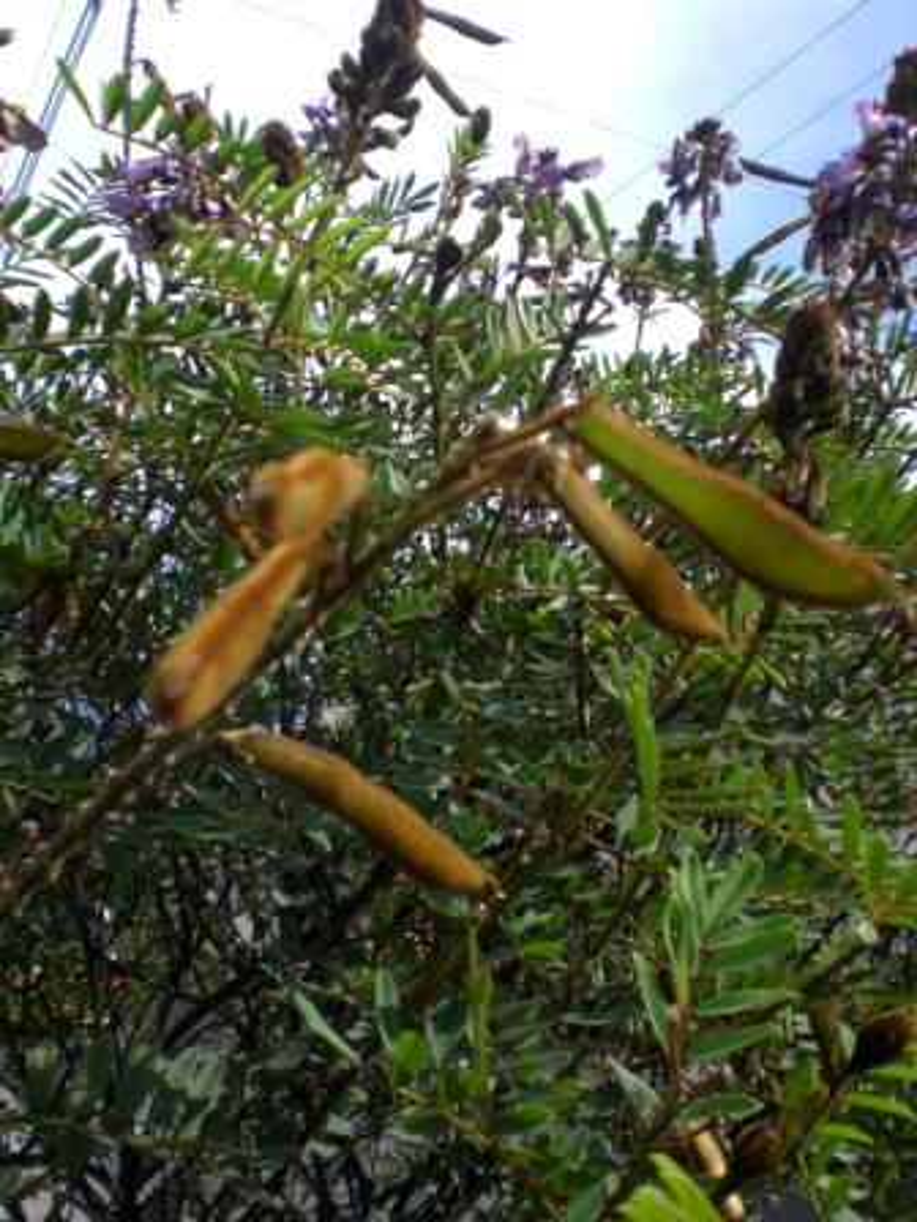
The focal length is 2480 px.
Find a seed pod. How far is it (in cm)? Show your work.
Location: (738, 519)
Opposite edges: (577, 418), (904, 604)
Size in the image = √((904 − 577)² + (604 − 418)²) = 376 px
Real size ≈ 7.0 cm
Depth = focal length × real size ÷ size in the image = 2480 × 7.0 ÷ 376 = 46.2 cm
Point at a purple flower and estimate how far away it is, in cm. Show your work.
Location: (159, 200)
Opposite edges: (102, 205), (222, 200)
Size in the image = √((222 − 102)² + (205 − 200)²) = 120 px
Real size ≈ 5.1 cm
Depth = focal length × real size ÷ size in the image = 2480 × 5.1 ÷ 120 = 105.4 cm
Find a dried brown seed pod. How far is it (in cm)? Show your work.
Location: (367, 811)
Opposite edges: (233, 732), (487, 887)
Size in the image = √((487 − 233)² + (887 − 732)²) = 298 px
Real size ≈ 5.8 cm
Depth = focal length × real size ÷ size in the image = 2480 × 5.8 ÷ 298 = 48.3 cm
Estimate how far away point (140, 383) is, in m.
0.79
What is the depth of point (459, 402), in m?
0.89
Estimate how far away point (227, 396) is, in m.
0.77
